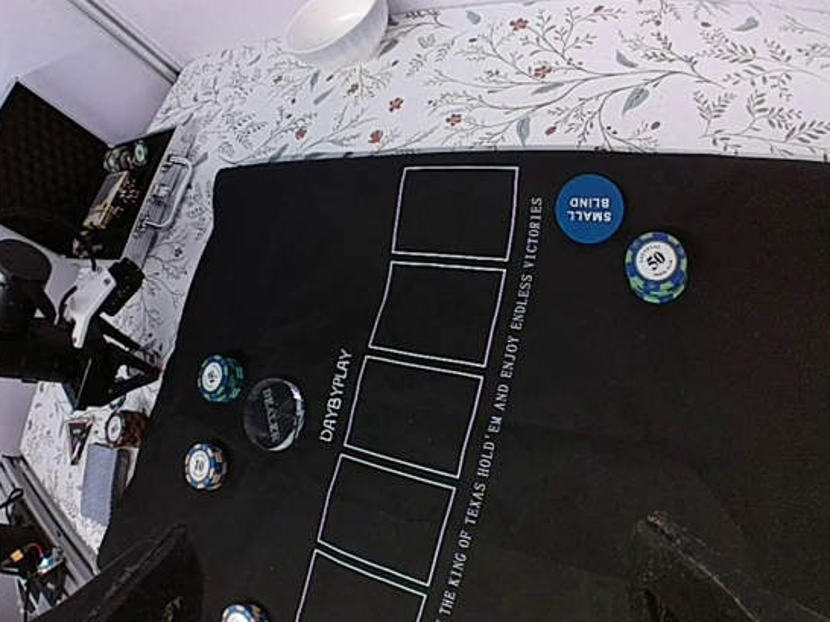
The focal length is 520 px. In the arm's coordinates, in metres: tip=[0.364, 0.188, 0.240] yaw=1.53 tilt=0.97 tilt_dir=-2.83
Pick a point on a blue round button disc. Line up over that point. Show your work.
Blue round button disc: at (589, 201)
Going straight down, the gripper lands at: (586, 520)
Offset right in the picture ≈ 0.034 m
Offset up in the picture ≈ 0.205 m
Picture right, in the arm's axes = (cos(yaw), sin(yaw)) = (cos(1.53), sin(1.53)) = (0.041, 0.999)
Picture up, in the arm's axes = (-sin(yaw), cos(yaw)) = (-0.999, 0.041)
Move = offset right × picture right + offset up × picture up = 0.034 × (0.041, 0.999) + 0.205 × (-0.999, 0.041) = (-0.203, 0.042) m
New position = tip + move = (0.364, 0.188) + (-0.203, 0.042) = (0.161, 0.230) m
Length of the move = √((-0.203)² + 0.042²) = 0.207 m
Lined up before moving (within 0.02 m)? 0.207 ≥ 0.02, so no
